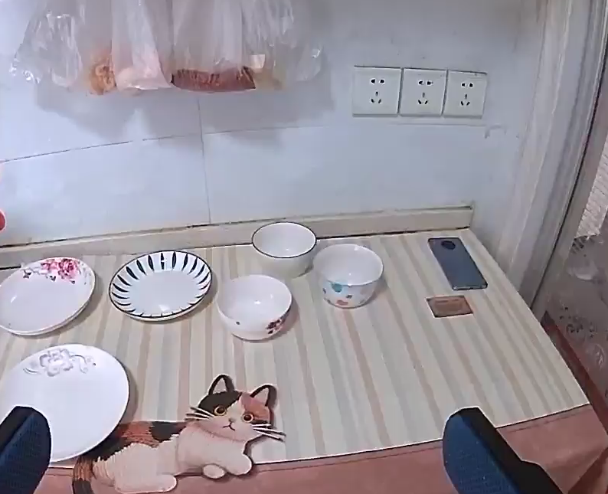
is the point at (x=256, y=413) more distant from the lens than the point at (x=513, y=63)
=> no
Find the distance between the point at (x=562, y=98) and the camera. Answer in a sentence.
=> The distance between the lens and the point at (x=562, y=98) is 0.692 meters.
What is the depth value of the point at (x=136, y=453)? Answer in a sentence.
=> The depth of the point at (x=136, y=453) is 0.531 meters.
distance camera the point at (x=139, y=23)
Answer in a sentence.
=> The picture puts the point at (x=139, y=23) at a depth of 0.573 meters.
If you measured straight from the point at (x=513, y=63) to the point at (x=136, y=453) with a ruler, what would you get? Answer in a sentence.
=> Between the point at (x=513, y=63) and the point at (x=136, y=453), the distance is 0.905 meters.
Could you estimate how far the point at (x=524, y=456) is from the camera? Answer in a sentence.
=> The point at (x=524, y=456) lies at roughly 0.536 meters from the camera.
